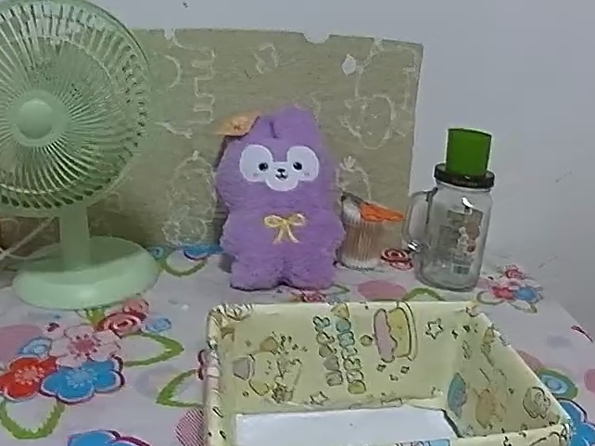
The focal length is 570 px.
If the green lid seen at x=468, y=148 were pushed a little toward the left edge of the frame, would it get farther from the centre? No
Suppose the green lid seen at x=468, y=148 leans over sideways onto the green desk fan seen at x=40, y=94. Which side of the green lid seen at x=468, y=148 should be propped, left or right, camera's view? Left
With a gradient filter shading the lower part of the frame, which of the purple plush seen at x=277, y=173 or the green desk fan seen at x=40, y=94 receives heavier shading? The purple plush
Suppose a straight sweep across the picture passes the purple plush seen at x=277, y=173 and then the green desk fan seen at x=40, y=94. Does it end on the right or left side? Left
Reading the photo row by row from the bottom, which of the green desk fan seen at x=40, y=94 or the purple plush seen at x=277, y=173 would you reach first? The purple plush
